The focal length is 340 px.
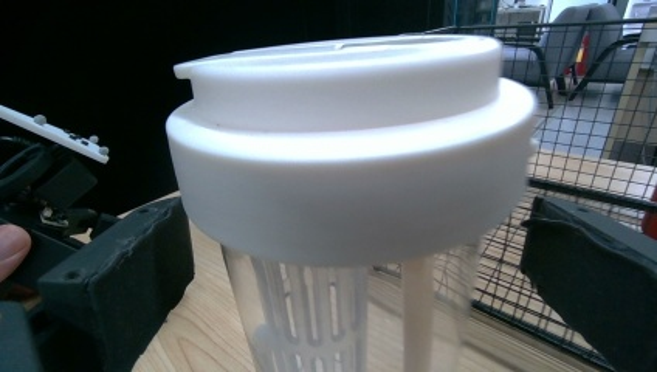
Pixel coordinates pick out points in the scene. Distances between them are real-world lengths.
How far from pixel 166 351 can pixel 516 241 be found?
29.9 centimetres

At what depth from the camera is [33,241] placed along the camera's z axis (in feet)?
0.63

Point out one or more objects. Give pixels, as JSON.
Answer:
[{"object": "matt white plastic lid", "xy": [349, 146]}, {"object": "cup", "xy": [341, 309]}]

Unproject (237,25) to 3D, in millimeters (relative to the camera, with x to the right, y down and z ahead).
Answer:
(-294, -524, 1097)

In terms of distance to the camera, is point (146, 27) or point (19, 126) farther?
point (146, 27)

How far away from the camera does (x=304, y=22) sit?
131.0 centimetres

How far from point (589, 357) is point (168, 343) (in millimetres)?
275

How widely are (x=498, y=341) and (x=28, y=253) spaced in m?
0.28

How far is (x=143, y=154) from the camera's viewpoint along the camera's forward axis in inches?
38.43

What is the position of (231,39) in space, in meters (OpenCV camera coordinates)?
(-0.314, -0.477, 1.095)

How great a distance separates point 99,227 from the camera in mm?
274

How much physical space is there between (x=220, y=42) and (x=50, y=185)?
98.4 cm

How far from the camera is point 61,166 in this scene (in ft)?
0.71

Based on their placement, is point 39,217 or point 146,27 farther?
point 146,27

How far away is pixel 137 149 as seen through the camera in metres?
0.96

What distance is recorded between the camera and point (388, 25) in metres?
1.36

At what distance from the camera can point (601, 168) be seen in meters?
0.42

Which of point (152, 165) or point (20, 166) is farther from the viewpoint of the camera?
point (152, 165)
